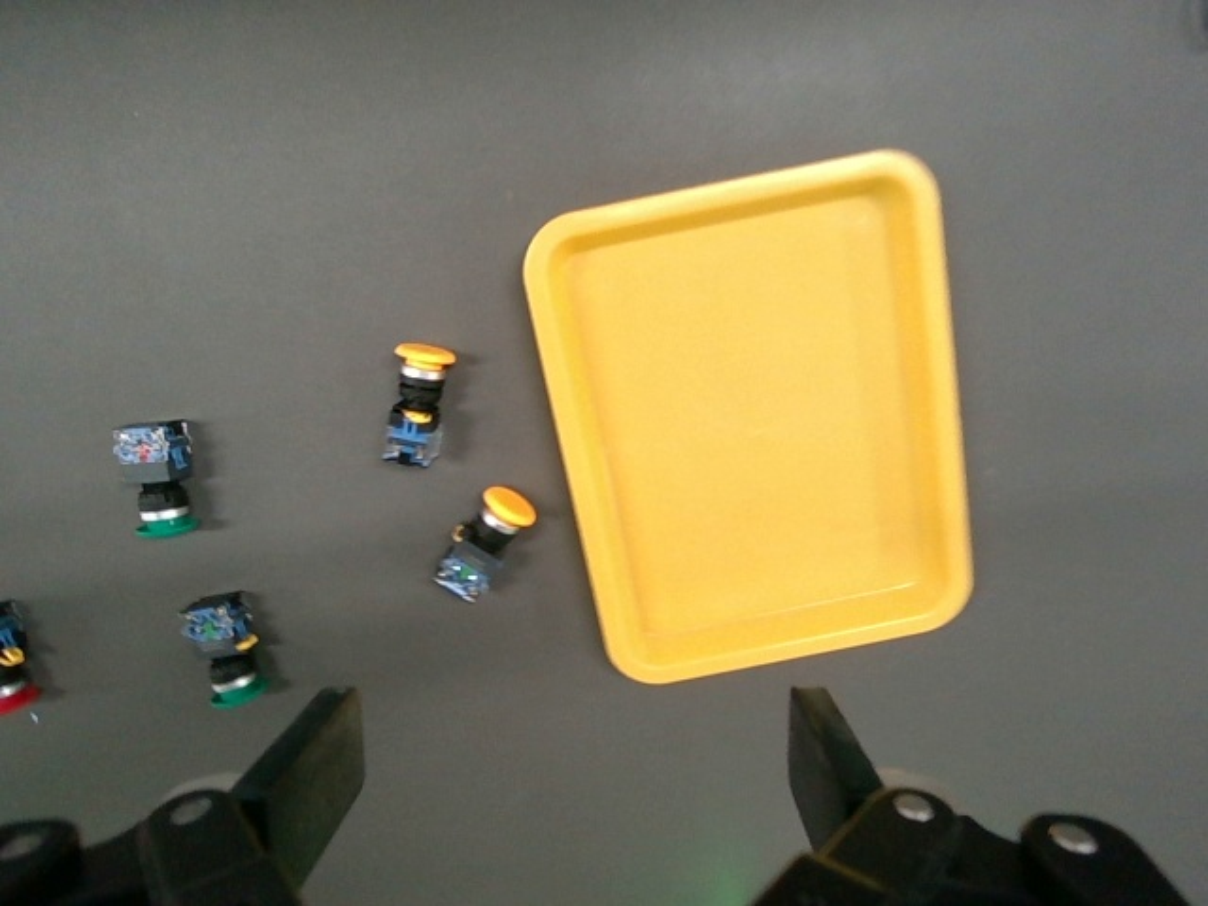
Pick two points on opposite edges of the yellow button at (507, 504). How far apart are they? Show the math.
Physical size ≈ 3.8 cm
Edge pixels: (487, 491), (533, 522)
Apparent size = √((533 − 487)² + (522 − 491)²) = 55 px
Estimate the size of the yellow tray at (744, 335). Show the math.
Physical size ≈ 33.2 cm
Edge pixels: (720, 184), (814, 652)
Apparent size = √((814 − 720)² + (652 − 184)²) = 477 px
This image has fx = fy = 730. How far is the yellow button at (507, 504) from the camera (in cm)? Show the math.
Distance = focal length × physical size / apparent size = 730 × 3.8 / 55 = 50.4 cm
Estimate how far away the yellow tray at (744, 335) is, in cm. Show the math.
Distance = focal length × physical size / apparent size = 730 × 33.2 / 477 = 50.8 cm
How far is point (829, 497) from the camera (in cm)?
53.2
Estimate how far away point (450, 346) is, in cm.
50.5
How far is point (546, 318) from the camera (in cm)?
46.7
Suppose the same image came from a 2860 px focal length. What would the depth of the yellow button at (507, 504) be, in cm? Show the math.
Distance = focal length × physical size / apparent size = 2860 × 3.8 / 55 = 197.6 cm
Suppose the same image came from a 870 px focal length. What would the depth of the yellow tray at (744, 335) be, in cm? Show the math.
Distance = focal length × physical size / apparent size = 870 × 33.2 / 477 = 60.6 cm
